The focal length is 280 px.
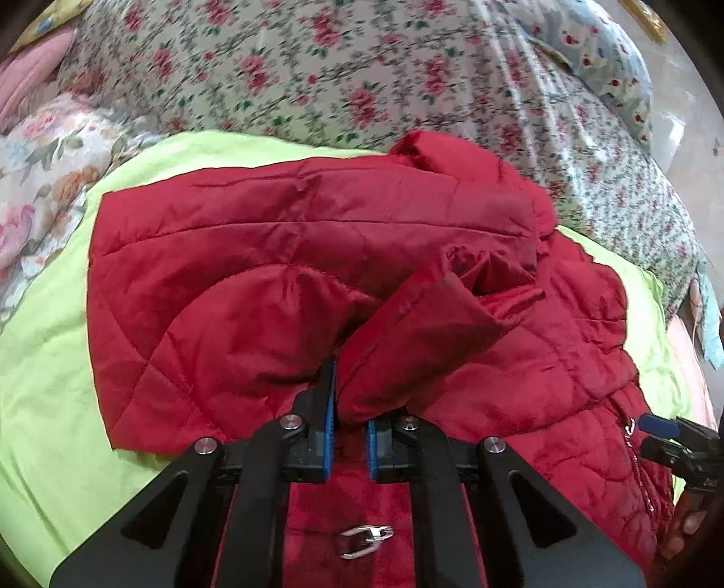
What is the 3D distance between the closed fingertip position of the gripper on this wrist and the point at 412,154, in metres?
0.235

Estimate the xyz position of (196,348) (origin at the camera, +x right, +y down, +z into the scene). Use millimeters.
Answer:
(-61, 21, 99)

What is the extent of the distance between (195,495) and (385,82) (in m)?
0.381

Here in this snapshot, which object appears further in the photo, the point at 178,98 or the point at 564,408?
the point at 178,98

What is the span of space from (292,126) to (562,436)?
17.28 inches

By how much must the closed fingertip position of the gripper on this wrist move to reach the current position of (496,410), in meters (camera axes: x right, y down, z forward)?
(0.090, 0.035, 0.014)

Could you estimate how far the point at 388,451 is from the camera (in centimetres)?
6.9

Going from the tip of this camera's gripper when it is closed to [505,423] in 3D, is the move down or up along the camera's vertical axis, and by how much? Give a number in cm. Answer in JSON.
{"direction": "down", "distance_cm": 4.5}

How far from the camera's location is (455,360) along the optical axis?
0.070 m

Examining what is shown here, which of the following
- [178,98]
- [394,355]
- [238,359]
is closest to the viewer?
[394,355]

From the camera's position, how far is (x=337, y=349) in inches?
4.12

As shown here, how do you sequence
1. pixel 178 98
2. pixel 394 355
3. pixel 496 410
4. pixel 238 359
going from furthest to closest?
pixel 178 98
pixel 496 410
pixel 238 359
pixel 394 355

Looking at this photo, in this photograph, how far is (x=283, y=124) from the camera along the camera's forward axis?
304mm

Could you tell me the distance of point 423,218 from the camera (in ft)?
0.340

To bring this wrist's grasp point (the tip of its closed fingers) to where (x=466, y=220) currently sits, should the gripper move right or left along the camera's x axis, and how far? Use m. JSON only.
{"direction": "right", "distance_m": 0.048}

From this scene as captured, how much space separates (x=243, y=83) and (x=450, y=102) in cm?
26.1

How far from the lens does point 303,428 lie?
0.072 m

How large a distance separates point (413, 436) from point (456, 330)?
33 millimetres

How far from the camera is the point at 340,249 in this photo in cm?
10.3

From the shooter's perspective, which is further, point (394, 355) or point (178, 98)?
point (178, 98)

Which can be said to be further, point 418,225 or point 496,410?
point 496,410

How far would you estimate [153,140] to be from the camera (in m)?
0.268

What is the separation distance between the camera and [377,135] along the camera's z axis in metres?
0.319

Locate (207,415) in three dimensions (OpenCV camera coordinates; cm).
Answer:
(-6.1, 5.1, 10.0)

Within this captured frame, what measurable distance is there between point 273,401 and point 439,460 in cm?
7.0

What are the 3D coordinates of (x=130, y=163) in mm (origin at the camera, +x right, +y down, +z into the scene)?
(-265, -161, 231)
